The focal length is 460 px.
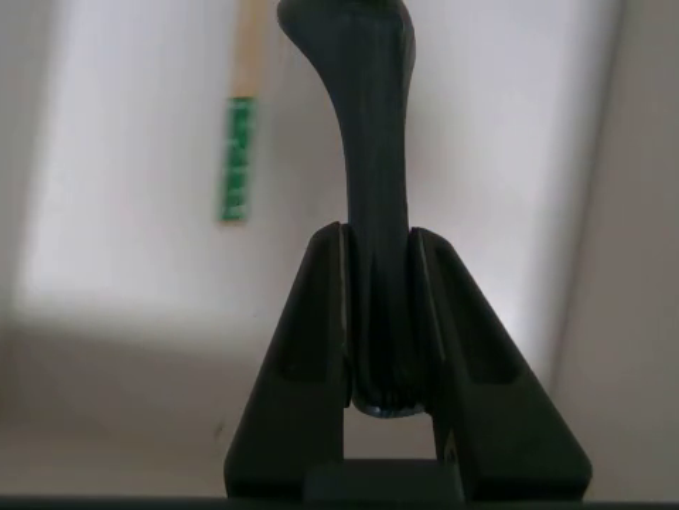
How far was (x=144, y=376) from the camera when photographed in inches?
10.74

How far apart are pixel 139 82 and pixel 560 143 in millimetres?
235

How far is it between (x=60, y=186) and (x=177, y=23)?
11.3cm

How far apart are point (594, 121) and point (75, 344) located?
321mm

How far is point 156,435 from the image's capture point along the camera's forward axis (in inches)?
10.83

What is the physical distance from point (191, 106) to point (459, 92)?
0.147m

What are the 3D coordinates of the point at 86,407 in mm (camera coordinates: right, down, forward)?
(-150, 91, 277)

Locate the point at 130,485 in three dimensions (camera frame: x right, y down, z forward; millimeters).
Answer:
(-103, 114, 229)

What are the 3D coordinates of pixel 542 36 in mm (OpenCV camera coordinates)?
(110, -119, 249)

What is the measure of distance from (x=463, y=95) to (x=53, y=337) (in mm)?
276

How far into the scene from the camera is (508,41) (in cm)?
25.0

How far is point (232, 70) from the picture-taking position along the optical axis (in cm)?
25.6

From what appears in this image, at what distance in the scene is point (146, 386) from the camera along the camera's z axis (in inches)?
10.76

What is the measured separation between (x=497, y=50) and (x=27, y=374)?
32.9 cm

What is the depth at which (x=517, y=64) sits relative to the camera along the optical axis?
250 millimetres

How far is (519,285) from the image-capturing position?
0.844ft

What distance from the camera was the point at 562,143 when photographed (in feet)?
0.825

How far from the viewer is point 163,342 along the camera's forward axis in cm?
27.0
